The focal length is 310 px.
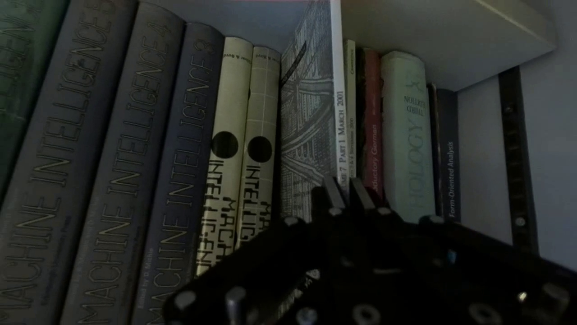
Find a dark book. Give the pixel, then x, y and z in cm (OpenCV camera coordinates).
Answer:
[448,153], at (16.3, -0.9, 30.5)

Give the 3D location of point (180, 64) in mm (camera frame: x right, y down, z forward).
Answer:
(-87, -81, 257)

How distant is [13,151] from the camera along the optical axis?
0.199 metres

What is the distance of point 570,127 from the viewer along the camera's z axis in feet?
0.765

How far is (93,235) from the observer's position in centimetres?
20.9

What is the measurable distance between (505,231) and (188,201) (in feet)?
0.856

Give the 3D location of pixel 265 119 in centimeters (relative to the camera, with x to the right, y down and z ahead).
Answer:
(-1.6, -3.8, 27.4)

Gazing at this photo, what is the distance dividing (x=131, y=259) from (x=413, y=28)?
0.898 feet

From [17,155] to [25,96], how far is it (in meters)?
0.040

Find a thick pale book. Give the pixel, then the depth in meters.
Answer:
[403, 136], 0.253 meters

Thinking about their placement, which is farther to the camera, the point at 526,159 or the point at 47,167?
the point at 526,159

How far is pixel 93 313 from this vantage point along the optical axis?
202 millimetres

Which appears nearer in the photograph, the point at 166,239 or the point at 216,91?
the point at 166,239

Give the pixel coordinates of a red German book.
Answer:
(373, 117)

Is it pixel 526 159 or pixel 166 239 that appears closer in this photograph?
pixel 166 239

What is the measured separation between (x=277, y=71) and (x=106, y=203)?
0.180 meters

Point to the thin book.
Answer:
(309,108)

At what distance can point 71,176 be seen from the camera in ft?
0.677

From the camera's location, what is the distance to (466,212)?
0.960 feet

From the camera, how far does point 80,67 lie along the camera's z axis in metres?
0.218

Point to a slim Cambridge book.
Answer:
[350, 99]

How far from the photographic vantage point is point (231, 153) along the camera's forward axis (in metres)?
0.260
